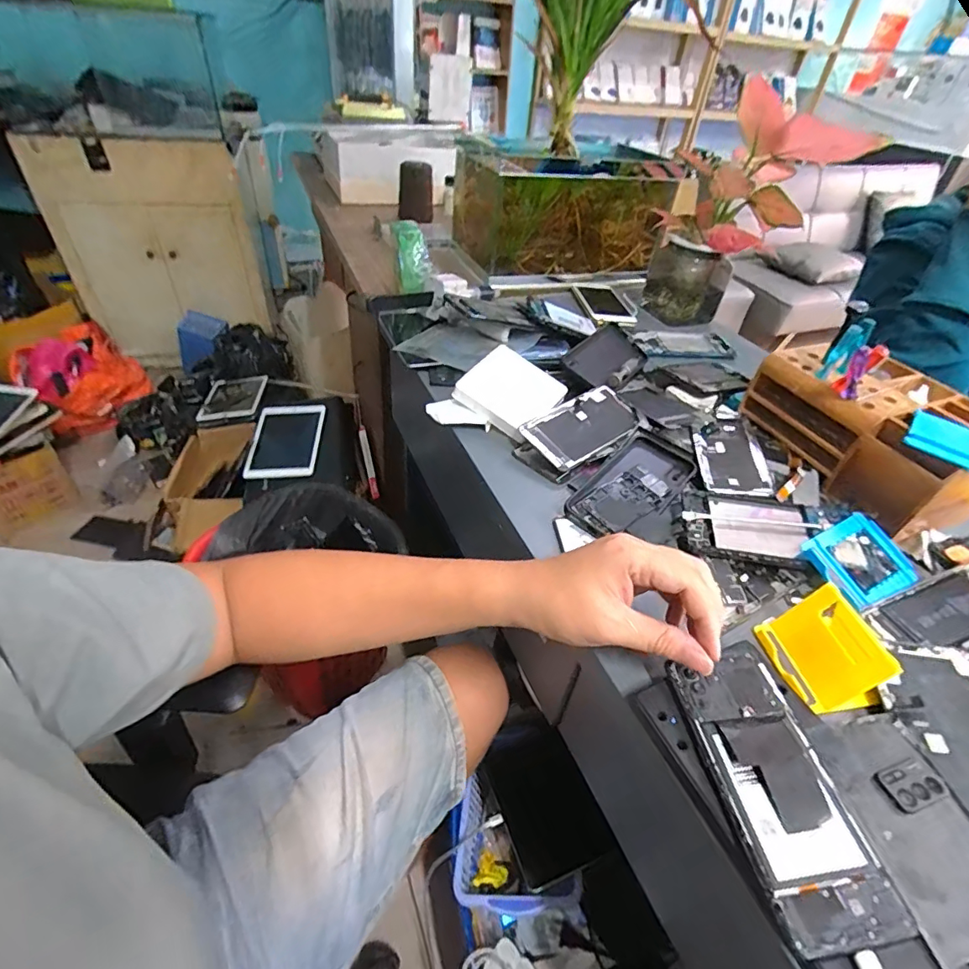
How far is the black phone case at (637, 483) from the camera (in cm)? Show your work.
Edge pixels: (565, 501), (672, 538)
True size across the line of sight: about 11.4 cm
Size in the image = sqrt((672 - 565)^2 + (538 - 501)^2) = 113 px
Focal length: about 500 px
Distance = focal length * true size / size in the image = 500 * 11.4 / 113 = 50.4 cm
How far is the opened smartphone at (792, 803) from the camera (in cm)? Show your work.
Edge pixels: (686, 668), (853, 955)
True size across the line of sight: about 20.0 cm
Size in the image = sqrt((853 - 686)^2 + (955 - 668)^2) = 332 px
Distance = focal length * true size / size in the image = 500 * 20.0 / 332 = 30.1 cm
